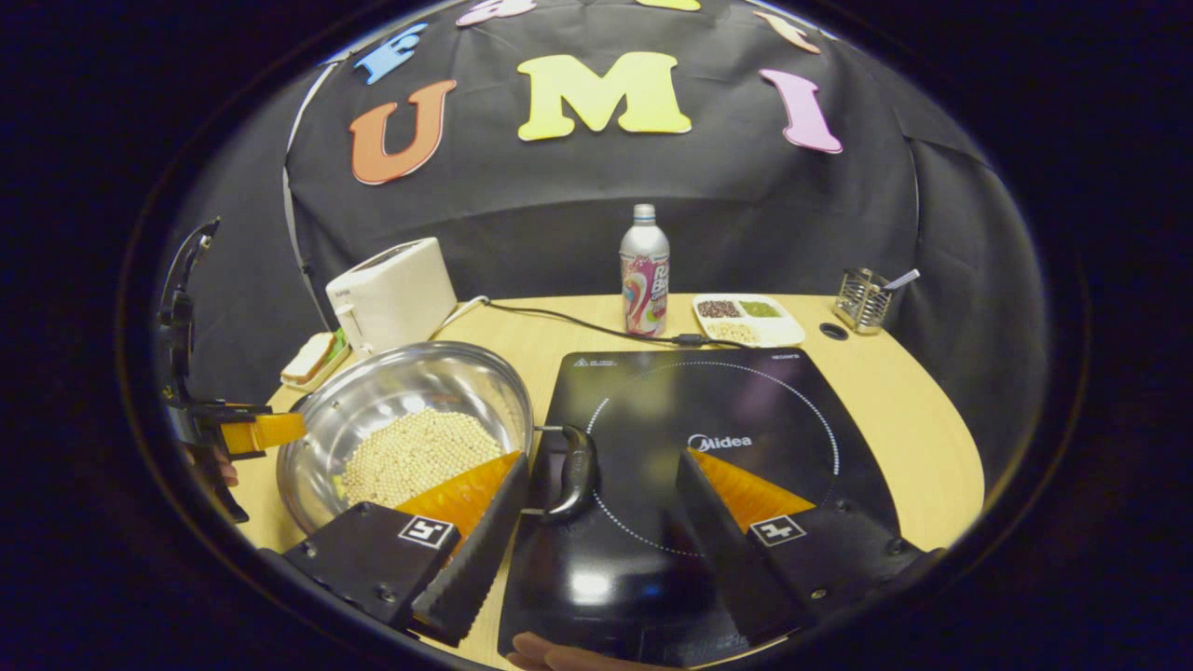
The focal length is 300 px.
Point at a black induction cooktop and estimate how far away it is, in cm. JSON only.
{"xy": [718, 419], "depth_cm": 21.7}
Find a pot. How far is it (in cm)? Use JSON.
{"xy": [407, 403], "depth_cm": 27.2}
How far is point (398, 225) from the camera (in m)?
0.518
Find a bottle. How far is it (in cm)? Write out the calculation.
Position in the image: (646, 269)
Edges: (621, 270), (668, 270)
Apparent span = 668 - 621 = 47 px
Actual span ≈ 6.0 cm
Distance = focal length · actual span / apparent span = 300 · 6.0 / 47 = 38.3 cm
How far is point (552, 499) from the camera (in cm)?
17.0
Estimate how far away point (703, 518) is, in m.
0.096
